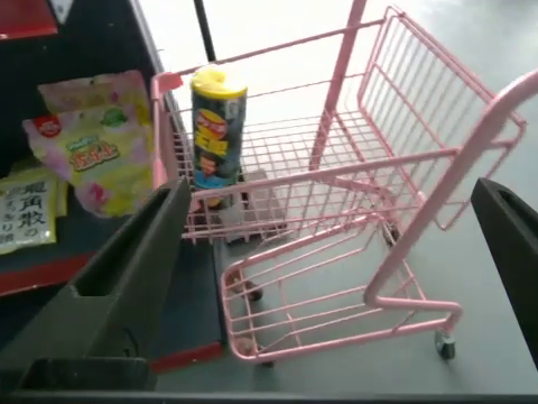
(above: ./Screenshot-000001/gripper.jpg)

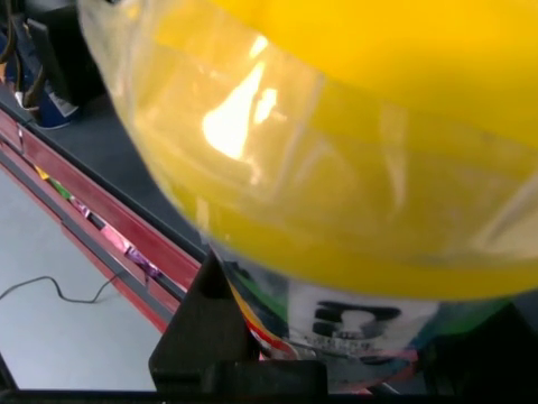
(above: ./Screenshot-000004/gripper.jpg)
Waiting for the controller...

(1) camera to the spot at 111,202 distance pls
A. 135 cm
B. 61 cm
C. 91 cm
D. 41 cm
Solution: D.
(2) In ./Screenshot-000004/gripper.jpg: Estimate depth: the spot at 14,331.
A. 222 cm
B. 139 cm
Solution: B.
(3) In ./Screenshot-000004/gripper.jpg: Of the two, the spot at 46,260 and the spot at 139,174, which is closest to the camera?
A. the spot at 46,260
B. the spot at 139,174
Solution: B.
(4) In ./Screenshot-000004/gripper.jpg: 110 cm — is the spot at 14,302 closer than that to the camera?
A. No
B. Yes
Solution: A.
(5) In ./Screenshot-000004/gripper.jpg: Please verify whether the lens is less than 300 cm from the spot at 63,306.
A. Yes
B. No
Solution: A.
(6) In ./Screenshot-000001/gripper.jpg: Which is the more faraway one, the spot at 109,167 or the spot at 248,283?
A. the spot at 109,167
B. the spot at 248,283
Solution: B.
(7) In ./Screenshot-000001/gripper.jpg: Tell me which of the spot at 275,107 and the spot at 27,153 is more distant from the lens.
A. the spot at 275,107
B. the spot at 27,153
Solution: A.
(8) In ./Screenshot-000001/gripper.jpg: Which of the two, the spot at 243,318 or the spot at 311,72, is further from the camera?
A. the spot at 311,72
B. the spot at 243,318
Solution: A.
